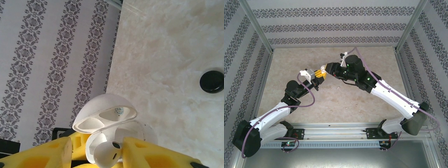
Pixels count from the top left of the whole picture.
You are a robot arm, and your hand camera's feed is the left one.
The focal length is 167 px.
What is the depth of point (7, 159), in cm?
6.7
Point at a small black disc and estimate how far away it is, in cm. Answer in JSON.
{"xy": [213, 81], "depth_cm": 34.3}
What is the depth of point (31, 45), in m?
0.620
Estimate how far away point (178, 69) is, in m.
0.438
